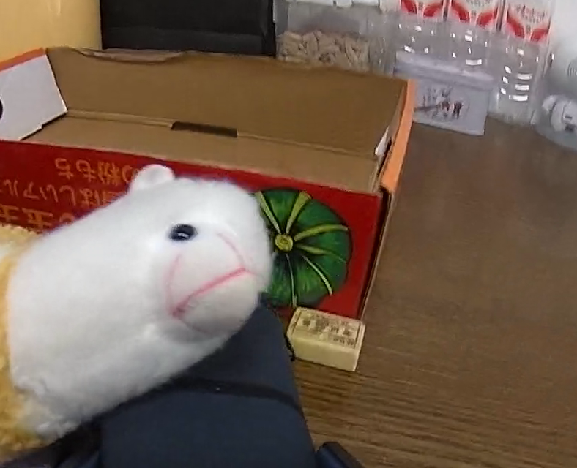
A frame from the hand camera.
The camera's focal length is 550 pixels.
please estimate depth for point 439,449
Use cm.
Estimated at 18.7 centimeters.
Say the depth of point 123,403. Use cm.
Estimated at 11.5 centimeters.
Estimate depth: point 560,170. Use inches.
Maybe 19.5 inches.
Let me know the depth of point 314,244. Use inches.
Approximately 8.6 inches.
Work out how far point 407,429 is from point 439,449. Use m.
Just about 0.015 meters.
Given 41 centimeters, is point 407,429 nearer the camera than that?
yep
